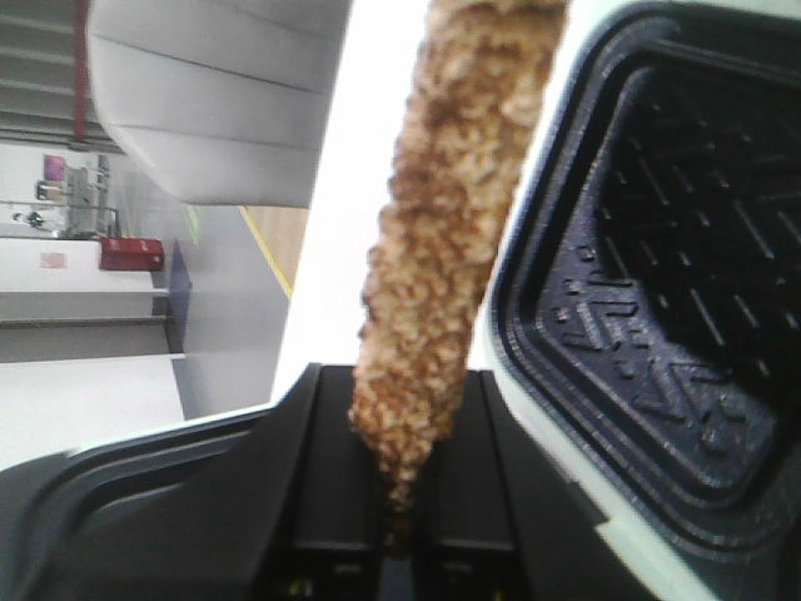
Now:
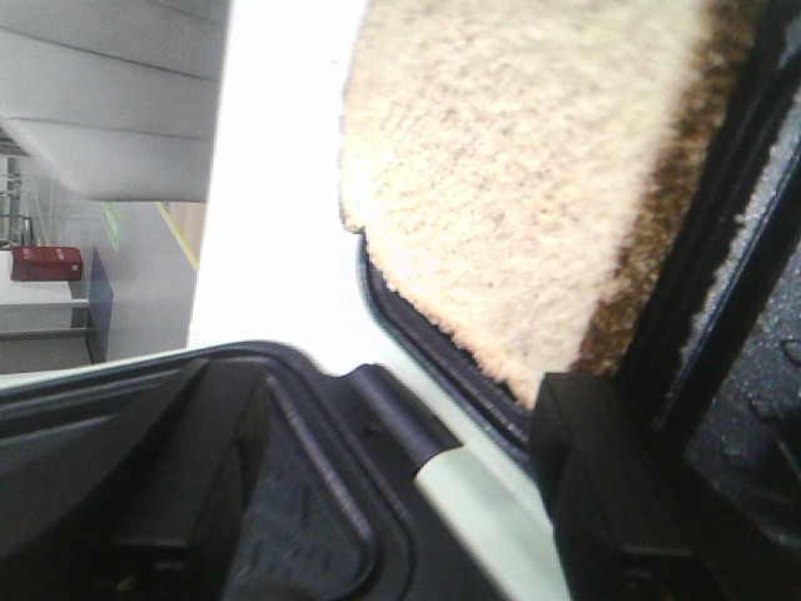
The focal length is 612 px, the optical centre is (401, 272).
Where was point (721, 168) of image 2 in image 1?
out of view
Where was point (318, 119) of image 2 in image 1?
hidden
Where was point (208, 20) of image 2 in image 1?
[302, 33]
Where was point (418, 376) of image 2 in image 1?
[561, 439]
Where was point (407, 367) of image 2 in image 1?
[548, 428]
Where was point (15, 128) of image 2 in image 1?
[121, 135]
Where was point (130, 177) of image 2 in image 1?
[224, 183]
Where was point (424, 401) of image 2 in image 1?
[568, 466]
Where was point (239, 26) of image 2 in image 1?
[352, 54]
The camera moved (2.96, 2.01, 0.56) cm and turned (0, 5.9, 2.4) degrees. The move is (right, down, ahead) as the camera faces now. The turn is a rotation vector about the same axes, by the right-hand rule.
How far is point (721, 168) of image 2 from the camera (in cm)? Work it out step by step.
Same point in image 1: out of view, so can't triangulate
Depth by eye: about 12.9 cm
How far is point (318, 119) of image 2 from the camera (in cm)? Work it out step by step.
Same point in image 1: hidden, so can't triangulate
Depth by eye: about 39.2 cm
